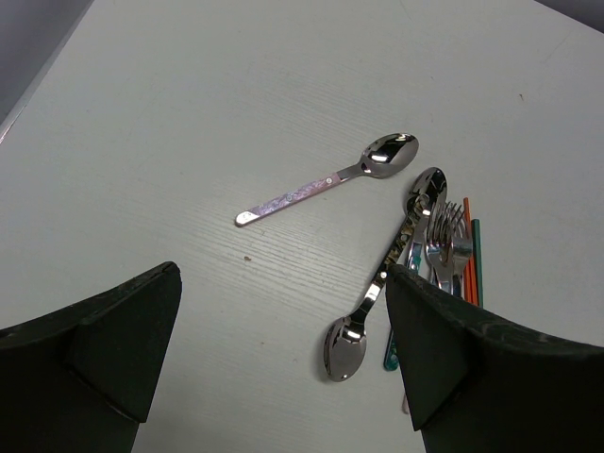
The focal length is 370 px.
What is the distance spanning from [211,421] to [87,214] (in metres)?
0.22

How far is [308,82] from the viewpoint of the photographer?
0.41 m

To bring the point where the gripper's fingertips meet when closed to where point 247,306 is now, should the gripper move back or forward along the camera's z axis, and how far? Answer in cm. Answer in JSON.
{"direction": "forward", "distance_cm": 19.5}

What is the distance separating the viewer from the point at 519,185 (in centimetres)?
43.5

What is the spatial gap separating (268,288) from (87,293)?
6.29 inches

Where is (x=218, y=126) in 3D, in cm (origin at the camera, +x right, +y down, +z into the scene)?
(-7.9, -10.7, 38.2)

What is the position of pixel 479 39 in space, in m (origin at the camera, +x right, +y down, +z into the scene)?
(0.243, -0.250, 0.480)

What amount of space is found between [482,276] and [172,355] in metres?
0.32

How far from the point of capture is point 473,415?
0.08m

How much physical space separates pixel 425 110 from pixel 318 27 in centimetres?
16.0

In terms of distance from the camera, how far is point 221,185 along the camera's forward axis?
368 mm

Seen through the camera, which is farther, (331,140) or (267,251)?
(331,140)

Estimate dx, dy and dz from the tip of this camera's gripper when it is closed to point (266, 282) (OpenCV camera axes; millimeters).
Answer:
(-21, 33, 203)

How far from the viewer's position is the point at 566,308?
0.41 meters

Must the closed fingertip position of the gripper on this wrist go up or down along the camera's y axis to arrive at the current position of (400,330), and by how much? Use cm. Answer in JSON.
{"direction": "down", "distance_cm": 1.8}

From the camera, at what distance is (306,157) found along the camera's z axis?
39.2 cm

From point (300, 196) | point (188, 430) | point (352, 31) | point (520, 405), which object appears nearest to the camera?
point (520, 405)

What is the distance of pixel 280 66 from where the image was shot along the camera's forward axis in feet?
1.36

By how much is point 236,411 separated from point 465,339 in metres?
0.29

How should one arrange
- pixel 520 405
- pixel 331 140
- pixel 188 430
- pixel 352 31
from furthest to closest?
pixel 352 31
pixel 331 140
pixel 188 430
pixel 520 405

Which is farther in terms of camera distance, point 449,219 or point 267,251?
point 449,219

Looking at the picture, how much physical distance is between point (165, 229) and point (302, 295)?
0.14 metres

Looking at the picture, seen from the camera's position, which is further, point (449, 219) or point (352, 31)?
point (352, 31)

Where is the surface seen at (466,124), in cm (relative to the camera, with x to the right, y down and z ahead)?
(20.7, -12.8, 44.2)

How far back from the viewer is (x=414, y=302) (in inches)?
4.42

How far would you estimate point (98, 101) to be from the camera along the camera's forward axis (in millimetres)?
365

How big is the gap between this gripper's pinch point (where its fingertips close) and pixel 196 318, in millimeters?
212
